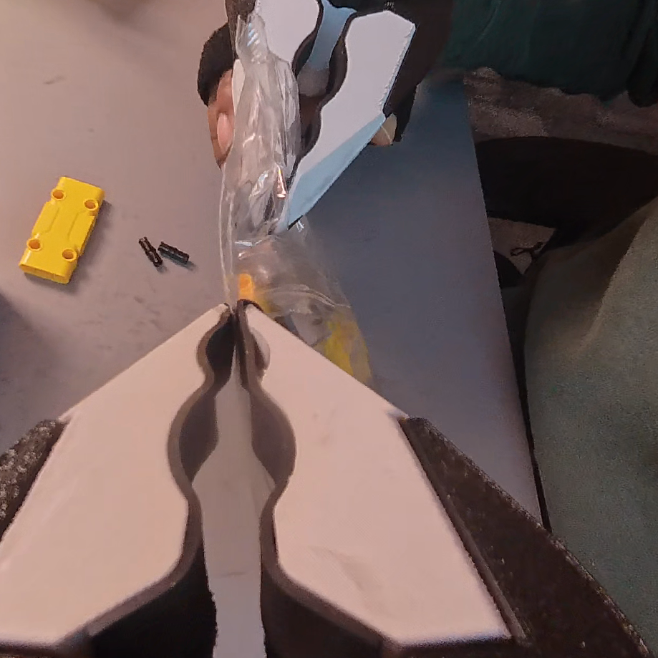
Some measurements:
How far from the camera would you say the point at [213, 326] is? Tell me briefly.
Roughly 12.2 cm from the viewpoint.
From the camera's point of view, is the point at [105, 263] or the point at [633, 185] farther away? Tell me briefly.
The more distant is the point at [633, 185].
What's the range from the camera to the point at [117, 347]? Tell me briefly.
Somewhere near 25.9 cm.
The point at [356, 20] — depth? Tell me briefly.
Estimated at 23.8 cm.
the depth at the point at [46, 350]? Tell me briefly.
24.6 cm, roughly.
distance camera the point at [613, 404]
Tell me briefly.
Looks like 27.3 cm.
